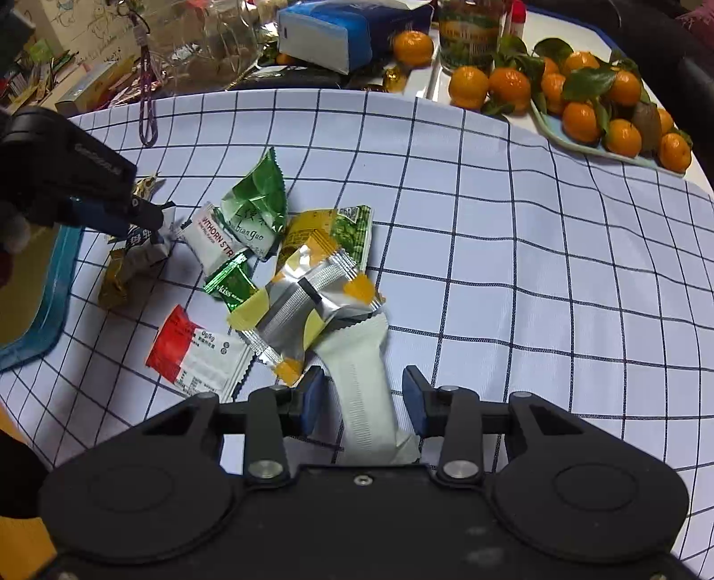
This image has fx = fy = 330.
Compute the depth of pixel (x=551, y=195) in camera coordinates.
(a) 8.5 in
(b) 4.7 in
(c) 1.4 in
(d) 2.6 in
a
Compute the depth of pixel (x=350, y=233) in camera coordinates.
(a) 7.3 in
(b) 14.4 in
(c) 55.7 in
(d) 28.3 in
a
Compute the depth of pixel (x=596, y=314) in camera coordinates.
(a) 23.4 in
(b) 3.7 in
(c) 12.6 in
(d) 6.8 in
d
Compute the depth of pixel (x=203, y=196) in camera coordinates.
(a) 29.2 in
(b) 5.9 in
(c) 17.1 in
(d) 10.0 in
d
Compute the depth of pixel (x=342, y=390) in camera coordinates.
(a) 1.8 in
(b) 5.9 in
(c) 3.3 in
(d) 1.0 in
b
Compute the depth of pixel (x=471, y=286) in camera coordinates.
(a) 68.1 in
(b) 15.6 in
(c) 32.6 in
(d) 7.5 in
d
